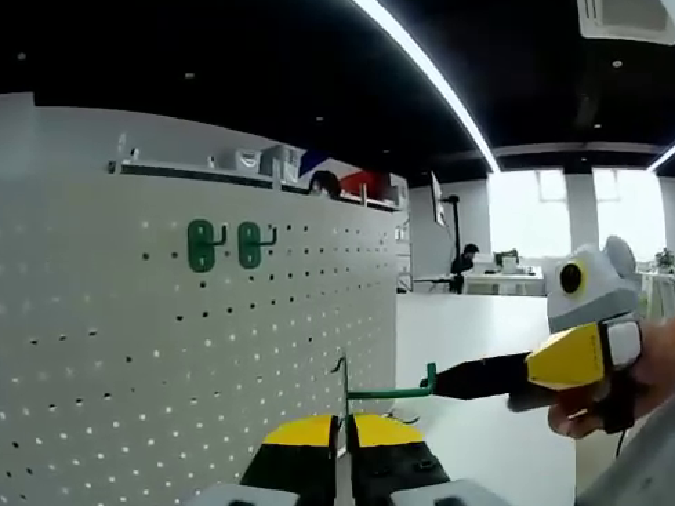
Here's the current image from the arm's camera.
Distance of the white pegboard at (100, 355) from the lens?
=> 15.3 centimeters.
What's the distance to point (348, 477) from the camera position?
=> Looks like 31.2 centimeters.
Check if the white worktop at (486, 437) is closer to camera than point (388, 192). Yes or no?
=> yes
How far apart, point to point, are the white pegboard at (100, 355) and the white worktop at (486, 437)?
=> Looks like 52.4 centimeters.
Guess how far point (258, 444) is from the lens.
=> Roughly 25.9 centimeters from the viewpoint.
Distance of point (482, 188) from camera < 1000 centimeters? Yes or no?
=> yes
